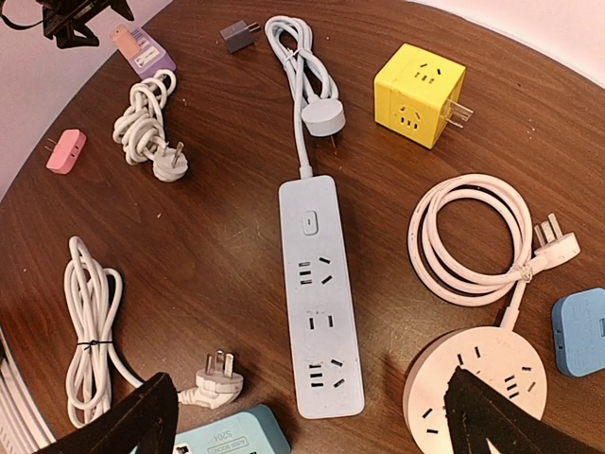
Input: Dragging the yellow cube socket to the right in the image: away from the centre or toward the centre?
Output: away from the centre
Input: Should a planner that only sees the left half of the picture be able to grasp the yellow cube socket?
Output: no
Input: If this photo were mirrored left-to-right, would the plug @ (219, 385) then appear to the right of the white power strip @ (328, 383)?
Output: yes
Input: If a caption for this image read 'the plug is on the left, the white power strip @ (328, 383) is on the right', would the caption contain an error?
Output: no
